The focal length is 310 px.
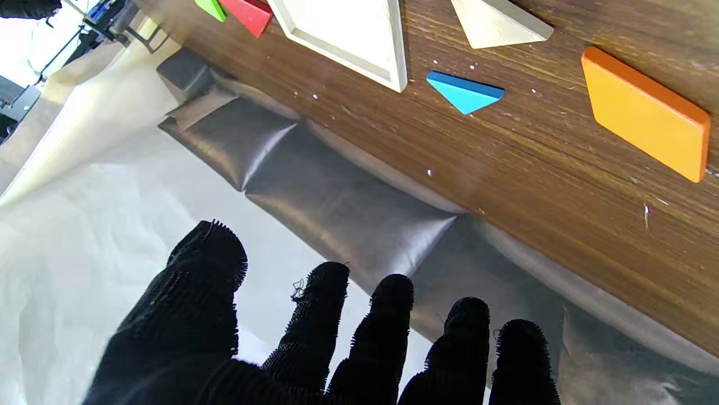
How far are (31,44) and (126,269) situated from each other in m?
2.333

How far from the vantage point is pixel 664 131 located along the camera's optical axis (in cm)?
16.7

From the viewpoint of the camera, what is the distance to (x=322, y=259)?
1.891 feet

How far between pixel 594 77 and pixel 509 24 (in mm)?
55

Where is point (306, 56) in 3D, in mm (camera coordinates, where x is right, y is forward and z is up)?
(-60, 412, 213)

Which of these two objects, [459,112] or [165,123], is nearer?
[459,112]

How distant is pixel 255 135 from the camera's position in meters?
0.700

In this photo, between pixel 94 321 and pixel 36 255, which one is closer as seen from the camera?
pixel 94 321

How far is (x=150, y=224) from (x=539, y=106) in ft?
2.576

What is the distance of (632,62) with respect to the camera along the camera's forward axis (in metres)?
0.156

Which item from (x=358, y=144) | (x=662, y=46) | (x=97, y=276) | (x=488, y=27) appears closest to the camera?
(x=662, y=46)

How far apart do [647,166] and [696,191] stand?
3.2 cm

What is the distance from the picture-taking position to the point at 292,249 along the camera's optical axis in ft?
1.970

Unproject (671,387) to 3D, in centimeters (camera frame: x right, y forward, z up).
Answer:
(45.3, 42.2, -24.3)

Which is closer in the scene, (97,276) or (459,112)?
(459,112)

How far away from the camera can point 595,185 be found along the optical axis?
257 millimetres

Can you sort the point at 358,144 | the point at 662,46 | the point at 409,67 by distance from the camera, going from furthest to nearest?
1. the point at 358,144
2. the point at 409,67
3. the point at 662,46

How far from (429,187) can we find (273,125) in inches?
15.13

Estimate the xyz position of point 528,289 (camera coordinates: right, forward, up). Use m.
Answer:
(0.281, 0.485, -0.117)

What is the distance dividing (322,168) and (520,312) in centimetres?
43.5

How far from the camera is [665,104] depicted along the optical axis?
0.155m

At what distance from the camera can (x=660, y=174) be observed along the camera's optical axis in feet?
0.664

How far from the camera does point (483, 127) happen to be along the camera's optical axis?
0.289 metres
